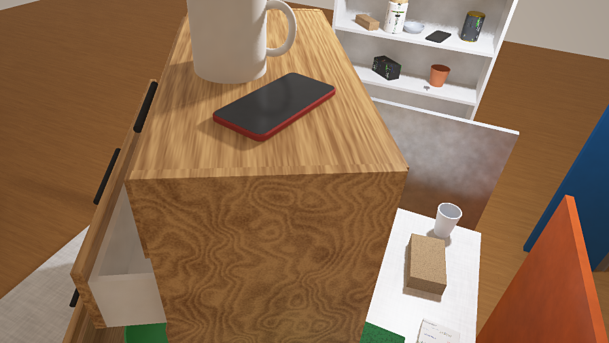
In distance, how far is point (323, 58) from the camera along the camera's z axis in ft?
1.827

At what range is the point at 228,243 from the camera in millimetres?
383

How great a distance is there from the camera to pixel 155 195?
0.336 meters

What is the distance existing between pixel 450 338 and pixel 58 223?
6.019 ft

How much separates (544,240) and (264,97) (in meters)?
0.991

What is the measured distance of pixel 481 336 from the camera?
4.571ft

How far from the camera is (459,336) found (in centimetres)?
87.6

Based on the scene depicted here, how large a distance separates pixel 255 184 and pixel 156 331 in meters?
0.524

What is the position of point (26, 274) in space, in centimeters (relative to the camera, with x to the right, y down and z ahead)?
(-117.7, 43.6, 166.3)

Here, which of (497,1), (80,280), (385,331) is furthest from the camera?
(497,1)

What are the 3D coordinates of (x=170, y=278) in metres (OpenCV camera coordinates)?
(-0.138, 0.109, 0.404)

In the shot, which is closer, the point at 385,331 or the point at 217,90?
the point at 217,90

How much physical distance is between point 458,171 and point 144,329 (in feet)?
3.237

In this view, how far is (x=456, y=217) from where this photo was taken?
1.135 m

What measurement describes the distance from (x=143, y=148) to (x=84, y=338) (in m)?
0.442

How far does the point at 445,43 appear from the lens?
5.383 feet

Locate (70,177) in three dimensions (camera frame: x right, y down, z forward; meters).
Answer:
(-1.291, 0.036, 2.169)

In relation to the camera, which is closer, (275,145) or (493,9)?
(275,145)

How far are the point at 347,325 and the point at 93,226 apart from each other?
13.14 inches

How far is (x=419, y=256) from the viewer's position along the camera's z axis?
3.381 feet

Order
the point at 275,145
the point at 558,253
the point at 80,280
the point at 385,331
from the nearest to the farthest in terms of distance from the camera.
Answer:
the point at 275,145 < the point at 80,280 < the point at 385,331 < the point at 558,253

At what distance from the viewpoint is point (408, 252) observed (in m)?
1.091
